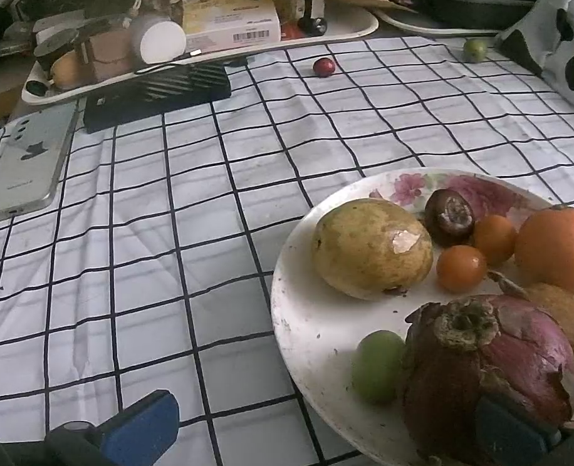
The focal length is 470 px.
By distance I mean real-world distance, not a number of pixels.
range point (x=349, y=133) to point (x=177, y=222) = 16cm
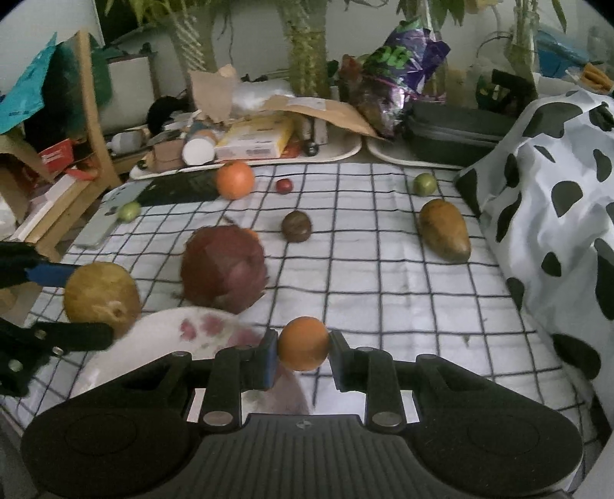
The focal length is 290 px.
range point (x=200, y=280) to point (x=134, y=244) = 20cm
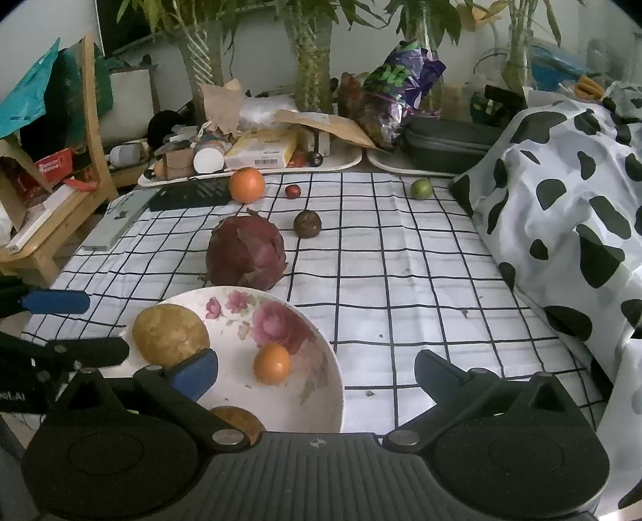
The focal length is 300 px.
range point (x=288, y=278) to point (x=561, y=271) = 28cm
